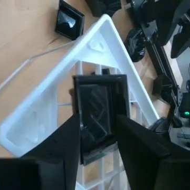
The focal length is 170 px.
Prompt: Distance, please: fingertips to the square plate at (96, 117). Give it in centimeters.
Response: about 1.9 cm

